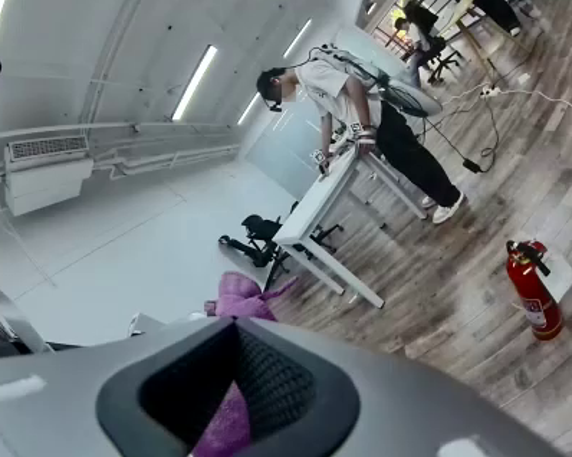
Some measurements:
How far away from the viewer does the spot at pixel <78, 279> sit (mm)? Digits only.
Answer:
1456
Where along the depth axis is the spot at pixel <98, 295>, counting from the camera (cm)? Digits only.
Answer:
153.7
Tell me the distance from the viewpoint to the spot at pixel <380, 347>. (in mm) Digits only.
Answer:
1112
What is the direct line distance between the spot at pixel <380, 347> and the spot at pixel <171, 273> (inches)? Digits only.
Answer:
88.4
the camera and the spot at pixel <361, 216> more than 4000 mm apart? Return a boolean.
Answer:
False
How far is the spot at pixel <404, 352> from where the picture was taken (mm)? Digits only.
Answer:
965
